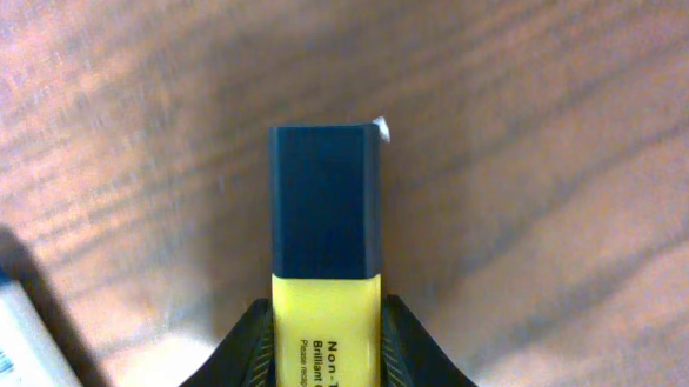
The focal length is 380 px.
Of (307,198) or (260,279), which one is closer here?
(307,198)

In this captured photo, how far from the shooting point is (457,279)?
99 millimetres

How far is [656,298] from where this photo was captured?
0.099 meters

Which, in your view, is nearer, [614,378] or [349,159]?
[349,159]

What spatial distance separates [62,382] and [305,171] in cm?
8.4

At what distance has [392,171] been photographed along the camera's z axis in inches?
3.79

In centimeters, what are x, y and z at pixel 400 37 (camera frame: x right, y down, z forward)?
(1.4, -3.8, 9.3)

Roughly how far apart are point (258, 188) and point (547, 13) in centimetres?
8.3

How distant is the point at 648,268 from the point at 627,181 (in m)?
0.023

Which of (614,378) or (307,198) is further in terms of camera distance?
(614,378)

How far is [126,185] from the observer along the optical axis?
3.82 inches

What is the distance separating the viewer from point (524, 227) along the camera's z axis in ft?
0.320

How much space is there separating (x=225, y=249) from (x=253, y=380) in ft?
0.126

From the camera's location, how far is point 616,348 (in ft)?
0.329

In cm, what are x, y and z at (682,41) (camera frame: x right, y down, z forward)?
(8.1, -3.6, 9.3)

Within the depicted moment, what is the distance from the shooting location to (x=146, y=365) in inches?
4.00

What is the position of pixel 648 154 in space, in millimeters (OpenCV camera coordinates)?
(75, -10, 96)

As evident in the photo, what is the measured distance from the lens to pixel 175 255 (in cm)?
9.9

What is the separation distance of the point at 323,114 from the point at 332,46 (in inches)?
0.66

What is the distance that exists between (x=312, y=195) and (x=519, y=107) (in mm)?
57

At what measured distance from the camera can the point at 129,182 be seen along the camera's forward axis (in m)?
0.097
